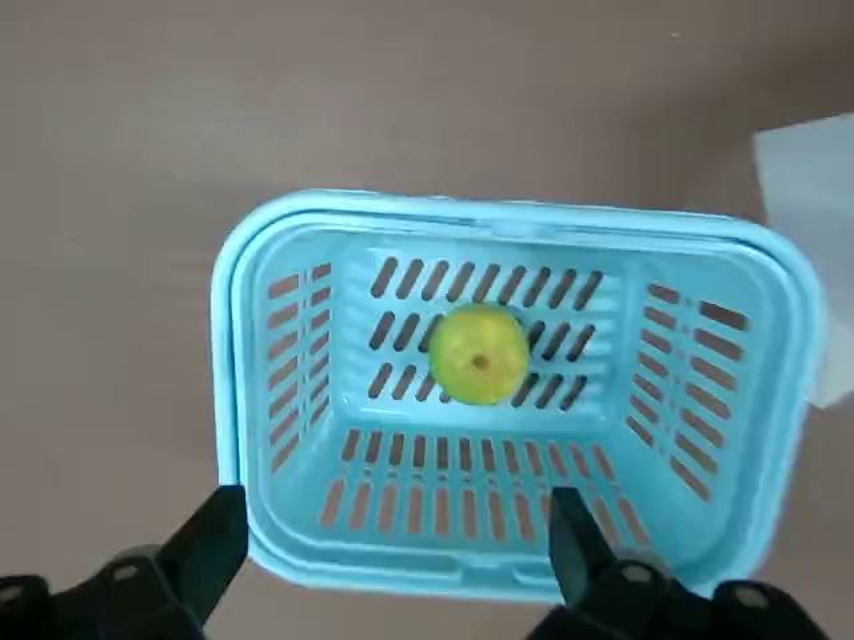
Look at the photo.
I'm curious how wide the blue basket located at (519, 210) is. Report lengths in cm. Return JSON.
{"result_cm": 32.3}
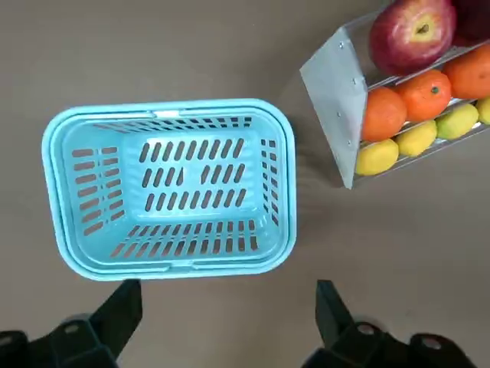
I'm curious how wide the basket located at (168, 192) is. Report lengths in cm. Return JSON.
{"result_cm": 32.2}
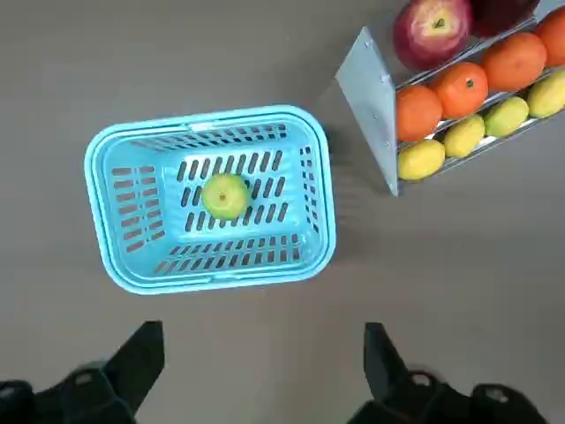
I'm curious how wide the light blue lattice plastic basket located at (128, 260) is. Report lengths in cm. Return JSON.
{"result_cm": 32.3}
